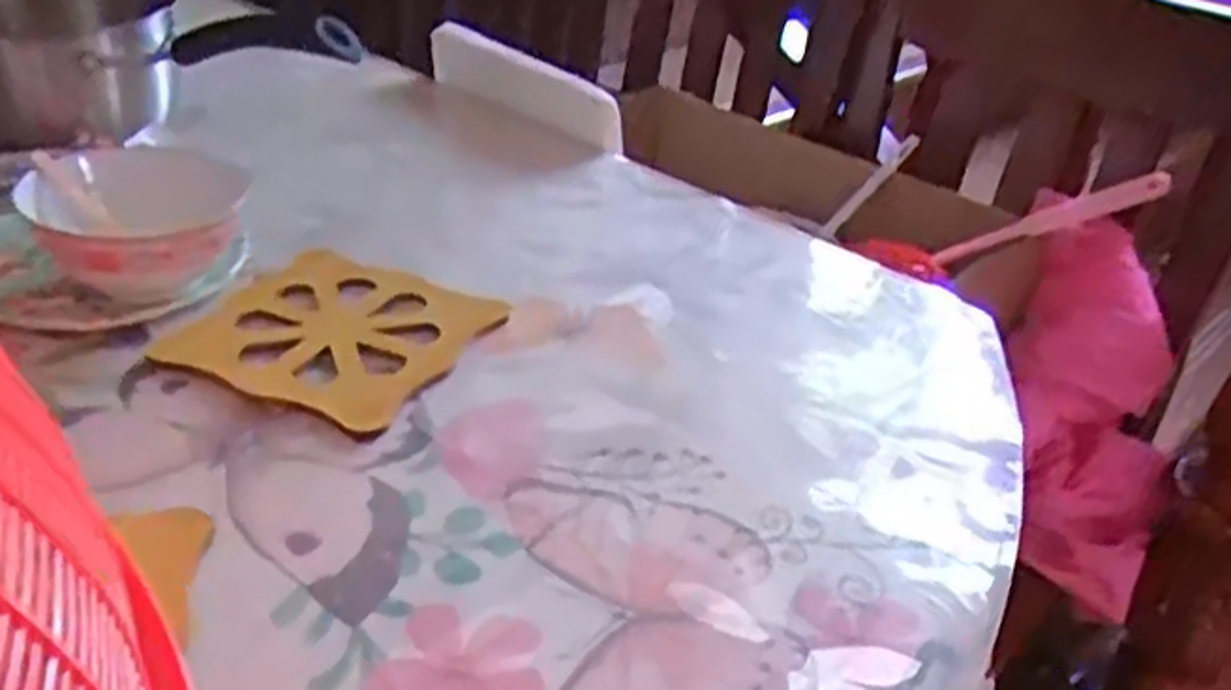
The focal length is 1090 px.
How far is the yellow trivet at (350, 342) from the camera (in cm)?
59.1
